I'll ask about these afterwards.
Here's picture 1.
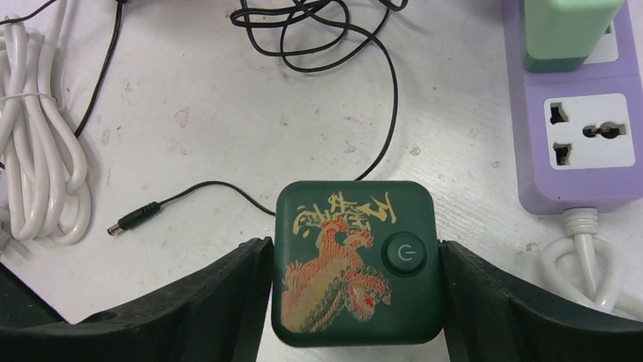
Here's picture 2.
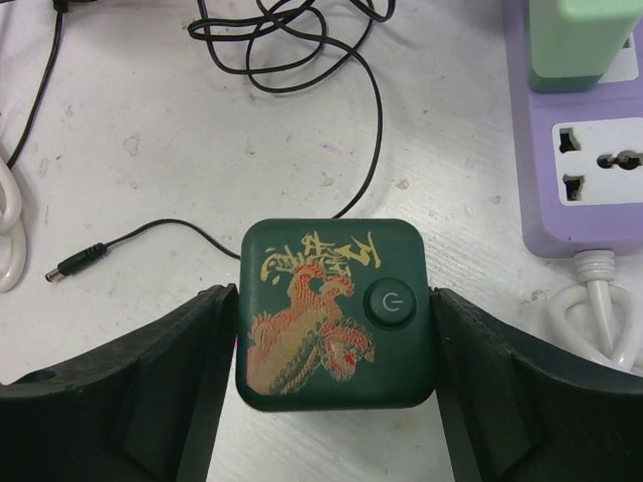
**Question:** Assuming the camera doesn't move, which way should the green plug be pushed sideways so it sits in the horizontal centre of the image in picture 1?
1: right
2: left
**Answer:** 2

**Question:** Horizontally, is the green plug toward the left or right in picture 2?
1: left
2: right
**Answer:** 2

